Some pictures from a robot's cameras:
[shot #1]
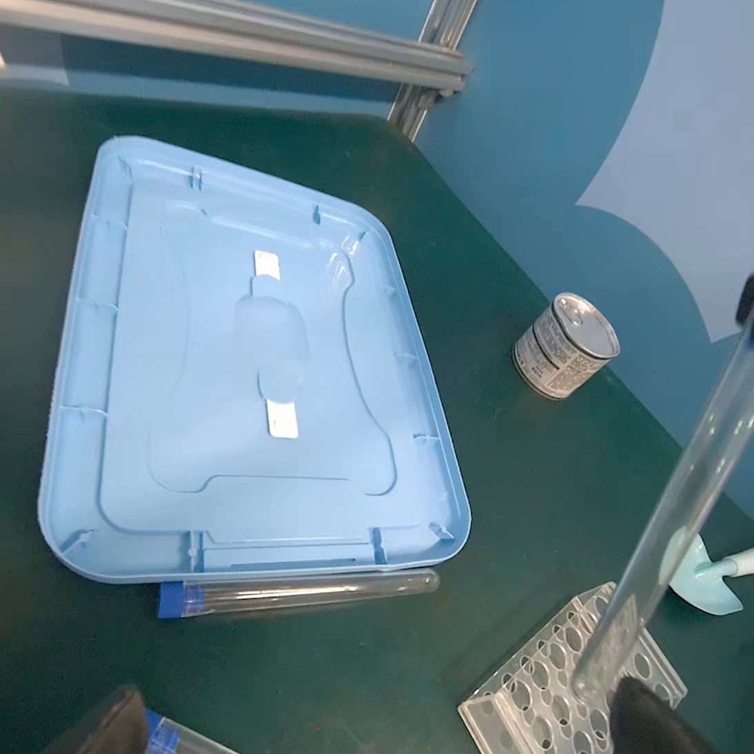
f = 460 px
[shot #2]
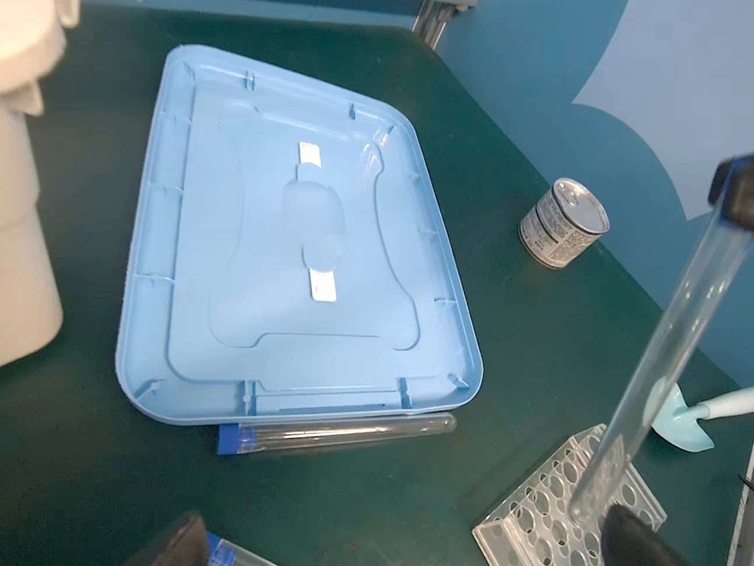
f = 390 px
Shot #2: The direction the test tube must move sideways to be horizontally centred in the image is right.
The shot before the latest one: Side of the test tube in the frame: left.
